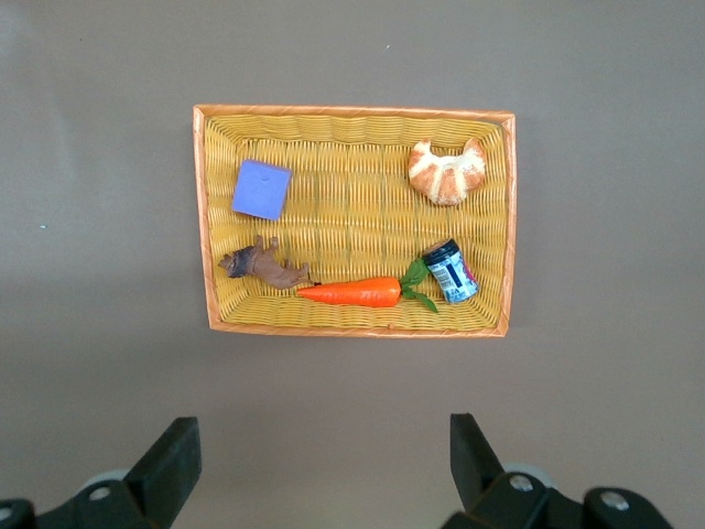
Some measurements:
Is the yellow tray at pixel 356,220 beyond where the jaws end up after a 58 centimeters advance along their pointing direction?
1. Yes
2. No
2
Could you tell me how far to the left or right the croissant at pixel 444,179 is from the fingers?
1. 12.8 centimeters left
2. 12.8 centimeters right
2
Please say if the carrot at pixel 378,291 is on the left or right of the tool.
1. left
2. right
2
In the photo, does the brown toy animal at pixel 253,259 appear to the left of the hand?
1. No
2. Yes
2
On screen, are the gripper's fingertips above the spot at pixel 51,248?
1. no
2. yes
1
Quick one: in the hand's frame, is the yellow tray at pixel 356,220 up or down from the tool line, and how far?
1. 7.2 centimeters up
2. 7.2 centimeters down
1
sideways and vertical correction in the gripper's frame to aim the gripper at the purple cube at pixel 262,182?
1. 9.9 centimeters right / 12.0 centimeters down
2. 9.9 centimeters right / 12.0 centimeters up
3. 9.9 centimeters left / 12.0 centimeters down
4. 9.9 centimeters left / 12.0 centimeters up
4
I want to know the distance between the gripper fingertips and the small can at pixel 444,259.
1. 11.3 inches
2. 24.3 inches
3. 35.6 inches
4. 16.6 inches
4
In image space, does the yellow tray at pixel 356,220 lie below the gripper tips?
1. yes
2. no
2
